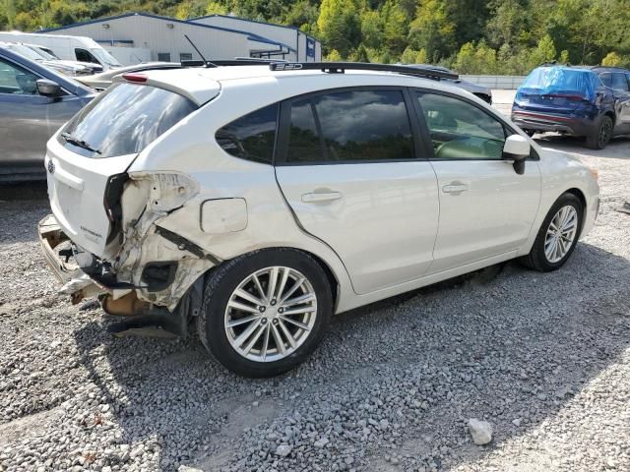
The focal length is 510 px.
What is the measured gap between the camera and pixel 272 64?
330cm

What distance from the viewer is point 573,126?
11125 mm

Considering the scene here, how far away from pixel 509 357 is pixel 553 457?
0.87m

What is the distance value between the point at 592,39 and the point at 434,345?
7073 centimetres

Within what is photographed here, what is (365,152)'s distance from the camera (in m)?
3.19

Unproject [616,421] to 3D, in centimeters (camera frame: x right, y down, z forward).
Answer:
(159, 98, 271)

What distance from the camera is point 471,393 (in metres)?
2.90

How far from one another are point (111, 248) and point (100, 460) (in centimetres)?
102

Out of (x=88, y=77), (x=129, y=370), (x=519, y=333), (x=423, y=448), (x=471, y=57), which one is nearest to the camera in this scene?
(x=423, y=448)

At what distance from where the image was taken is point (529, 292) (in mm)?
4230

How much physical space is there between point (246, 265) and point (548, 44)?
2481 inches

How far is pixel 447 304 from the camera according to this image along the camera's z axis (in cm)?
397

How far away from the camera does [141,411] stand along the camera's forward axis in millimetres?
2680

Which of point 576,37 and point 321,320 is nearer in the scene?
point 321,320

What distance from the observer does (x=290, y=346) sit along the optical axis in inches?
119

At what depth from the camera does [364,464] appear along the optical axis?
2.38 m

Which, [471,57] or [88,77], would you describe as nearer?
[88,77]

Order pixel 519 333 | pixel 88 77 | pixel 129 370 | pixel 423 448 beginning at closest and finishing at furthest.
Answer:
pixel 423 448 → pixel 129 370 → pixel 519 333 → pixel 88 77

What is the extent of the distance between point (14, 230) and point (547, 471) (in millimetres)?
5267

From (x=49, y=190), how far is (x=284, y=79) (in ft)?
5.64

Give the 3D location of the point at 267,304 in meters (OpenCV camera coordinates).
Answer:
(-0.27, 0.39, 2.89)

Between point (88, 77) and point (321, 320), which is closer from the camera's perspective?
point (321, 320)

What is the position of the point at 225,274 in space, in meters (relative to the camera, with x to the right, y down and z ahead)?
(-0.47, 0.20, 2.70)
